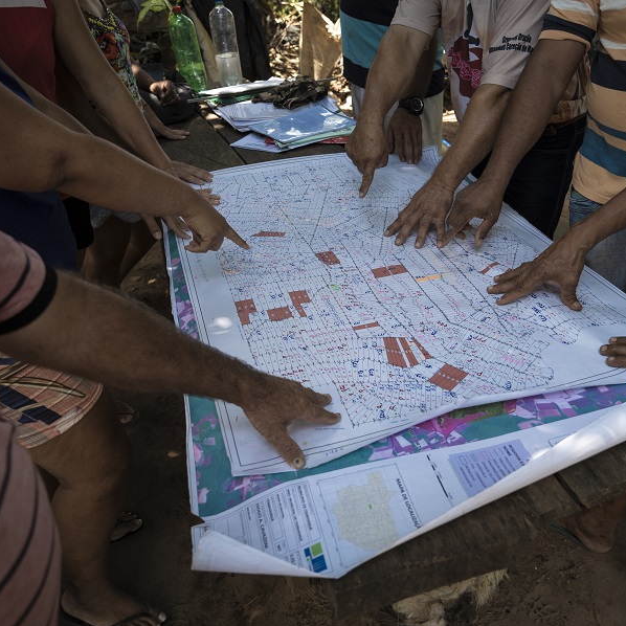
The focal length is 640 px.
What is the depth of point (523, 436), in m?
0.801
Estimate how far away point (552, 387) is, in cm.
85.1
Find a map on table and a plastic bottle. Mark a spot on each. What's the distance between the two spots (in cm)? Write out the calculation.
Map on table: pixel (381, 310), depth ~ 101.6 cm
Plastic bottle: pixel (186, 49), depth ~ 237.0 cm
Gap across the image ~ 119.4 cm
Depth gap = 237.0 - 101.6 = 135.4 cm
Total distance = sqrt(gap across the image**2 + depth gap**2) = sqrt(119.4**2 + 135.4**2) = 180.5 cm
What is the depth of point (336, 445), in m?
0.784
